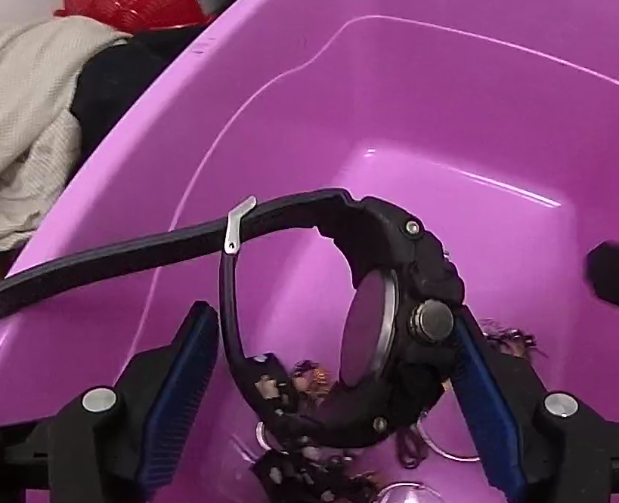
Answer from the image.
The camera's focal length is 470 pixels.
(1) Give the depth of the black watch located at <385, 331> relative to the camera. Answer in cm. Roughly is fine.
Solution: 10
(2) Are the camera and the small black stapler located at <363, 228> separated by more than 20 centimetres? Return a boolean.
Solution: No small black stapler in view
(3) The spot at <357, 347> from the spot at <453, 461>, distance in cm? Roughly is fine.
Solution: 18
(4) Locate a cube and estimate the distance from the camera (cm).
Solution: Not in view
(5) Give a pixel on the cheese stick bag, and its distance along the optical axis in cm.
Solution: Not found
